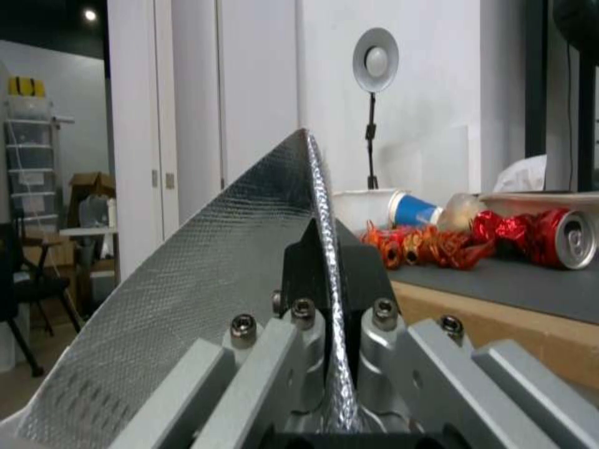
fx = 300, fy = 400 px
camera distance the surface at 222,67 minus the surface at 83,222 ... -90.6 cm
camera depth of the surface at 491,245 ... 37.0 cm
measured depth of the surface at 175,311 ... 16.8 cm
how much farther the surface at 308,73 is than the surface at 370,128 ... 49.4 cm
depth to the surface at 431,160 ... 96.1 cm
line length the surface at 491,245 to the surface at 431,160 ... 64.5 cm
